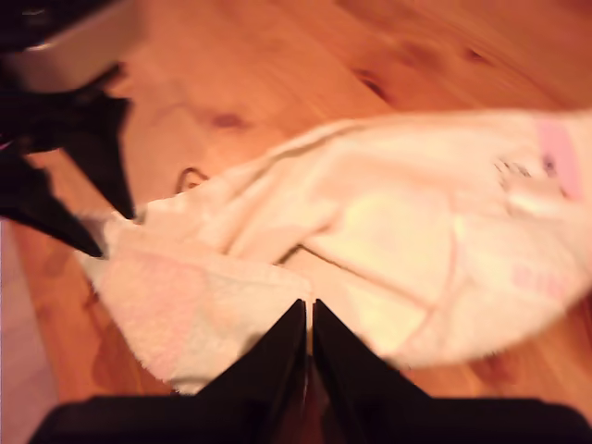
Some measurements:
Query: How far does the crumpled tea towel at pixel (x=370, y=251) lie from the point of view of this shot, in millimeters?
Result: approx. 294 mm
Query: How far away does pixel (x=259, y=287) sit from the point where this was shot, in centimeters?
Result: approx. 29.5 cm
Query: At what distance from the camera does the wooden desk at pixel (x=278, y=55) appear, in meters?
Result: approx. 0.408 m
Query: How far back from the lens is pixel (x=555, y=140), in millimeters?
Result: approx. 310 mm
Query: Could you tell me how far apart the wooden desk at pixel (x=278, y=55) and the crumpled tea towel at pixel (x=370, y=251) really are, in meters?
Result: approx. 0.225 m
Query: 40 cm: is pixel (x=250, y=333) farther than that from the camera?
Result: no
